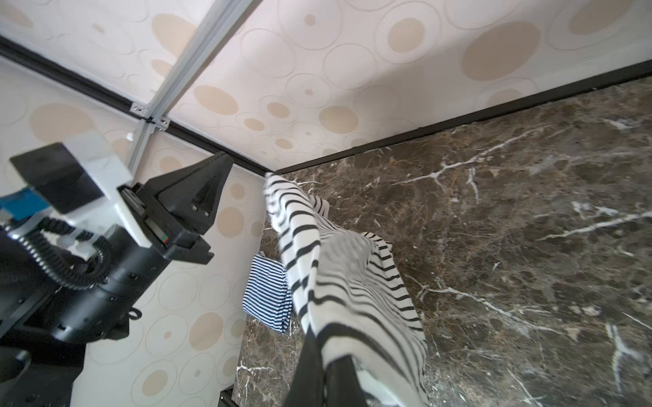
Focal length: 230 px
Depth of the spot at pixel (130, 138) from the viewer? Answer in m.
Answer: 0.623 m from the camera.
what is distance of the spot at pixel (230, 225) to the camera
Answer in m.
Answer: About 0.825 m.
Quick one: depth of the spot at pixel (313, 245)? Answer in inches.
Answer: Close to 4.0 in.
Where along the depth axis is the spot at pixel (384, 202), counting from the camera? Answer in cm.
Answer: 54.9 cm from the camera.
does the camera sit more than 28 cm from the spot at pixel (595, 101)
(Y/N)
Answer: Y.
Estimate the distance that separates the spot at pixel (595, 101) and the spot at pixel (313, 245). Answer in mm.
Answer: About 525 mm apart.
